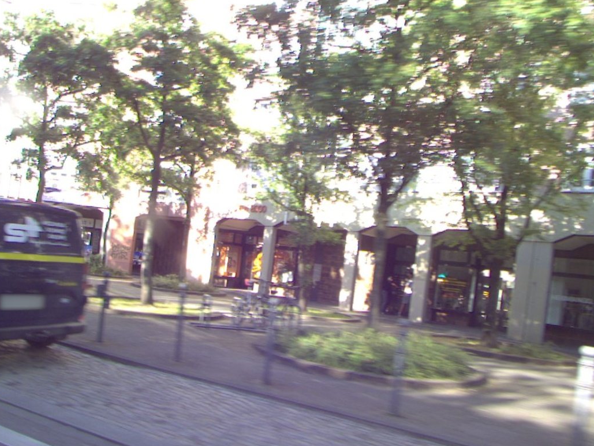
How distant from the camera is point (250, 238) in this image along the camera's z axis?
120ft

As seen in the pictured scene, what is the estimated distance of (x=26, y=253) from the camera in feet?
21.5

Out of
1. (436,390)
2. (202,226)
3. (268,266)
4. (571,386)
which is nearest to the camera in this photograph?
(436,390)

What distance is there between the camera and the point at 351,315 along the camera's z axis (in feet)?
70.5

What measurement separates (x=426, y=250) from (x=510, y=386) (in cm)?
1188

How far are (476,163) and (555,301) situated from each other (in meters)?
13.9

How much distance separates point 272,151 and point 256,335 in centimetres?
370

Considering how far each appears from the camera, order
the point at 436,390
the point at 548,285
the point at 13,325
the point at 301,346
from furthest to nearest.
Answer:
the point at 548,285, the point at 301,346, the point at 436,390, the point at 13,325

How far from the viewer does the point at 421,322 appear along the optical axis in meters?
20.9

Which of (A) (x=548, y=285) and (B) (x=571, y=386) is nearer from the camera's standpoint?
(B) (x=571, y=386)

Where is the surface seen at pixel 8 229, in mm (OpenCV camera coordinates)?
(-3340, 64, 6417)

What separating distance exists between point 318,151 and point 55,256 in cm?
470

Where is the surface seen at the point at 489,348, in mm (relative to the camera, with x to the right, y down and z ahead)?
(5021, 3167, 15037)

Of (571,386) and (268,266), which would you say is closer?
(571,386)

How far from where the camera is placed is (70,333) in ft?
23.2

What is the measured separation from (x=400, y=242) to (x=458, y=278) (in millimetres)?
3118

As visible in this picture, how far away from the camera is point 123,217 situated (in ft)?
101

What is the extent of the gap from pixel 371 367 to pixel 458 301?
17062 millimetres

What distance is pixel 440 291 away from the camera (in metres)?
24.2

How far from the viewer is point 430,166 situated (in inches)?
415

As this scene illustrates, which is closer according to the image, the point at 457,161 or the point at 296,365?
the point at 296,365

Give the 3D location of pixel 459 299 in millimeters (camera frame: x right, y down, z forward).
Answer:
(6413, 2950, 22952)

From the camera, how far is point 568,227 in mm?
18342
